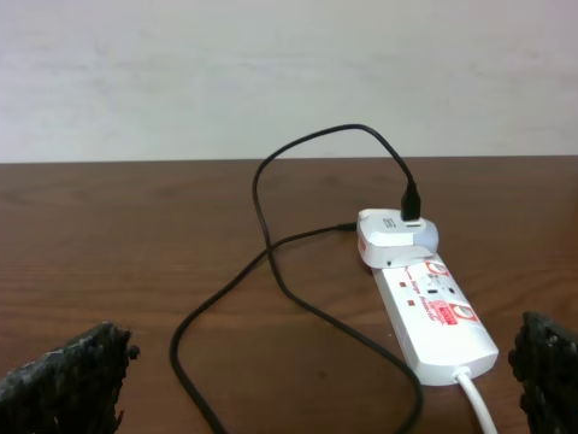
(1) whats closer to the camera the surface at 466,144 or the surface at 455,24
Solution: The surface at 455,24.
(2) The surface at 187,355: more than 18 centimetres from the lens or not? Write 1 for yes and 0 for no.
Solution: 1
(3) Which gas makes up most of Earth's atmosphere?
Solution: Nitrogen makes up most of Earth's atmosphere.
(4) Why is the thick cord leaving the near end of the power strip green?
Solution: It isn't green; it's white.
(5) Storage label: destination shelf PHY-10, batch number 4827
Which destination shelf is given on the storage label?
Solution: PHY-10
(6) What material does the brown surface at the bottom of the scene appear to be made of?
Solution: Wood or wood laminate
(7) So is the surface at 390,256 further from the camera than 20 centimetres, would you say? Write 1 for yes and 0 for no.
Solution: 1
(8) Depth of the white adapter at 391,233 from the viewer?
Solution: Roughly 33.7 centimetres.
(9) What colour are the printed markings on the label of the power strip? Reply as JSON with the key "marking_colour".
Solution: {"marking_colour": "red"}
